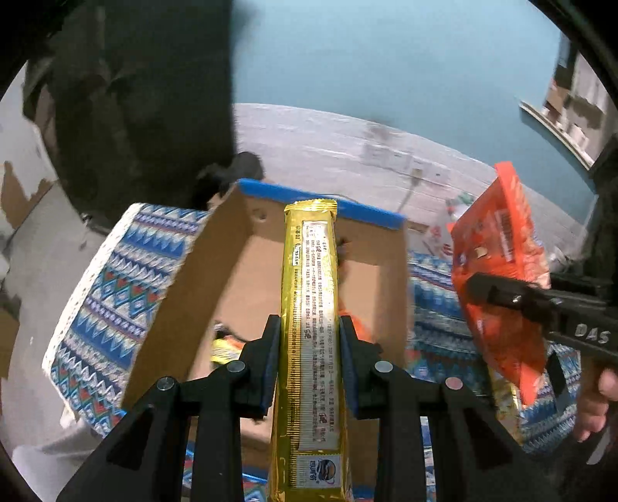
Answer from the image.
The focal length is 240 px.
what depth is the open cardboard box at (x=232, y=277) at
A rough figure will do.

33 cm

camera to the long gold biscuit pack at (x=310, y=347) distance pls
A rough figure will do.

10 cm

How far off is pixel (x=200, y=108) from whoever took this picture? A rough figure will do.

55 cm

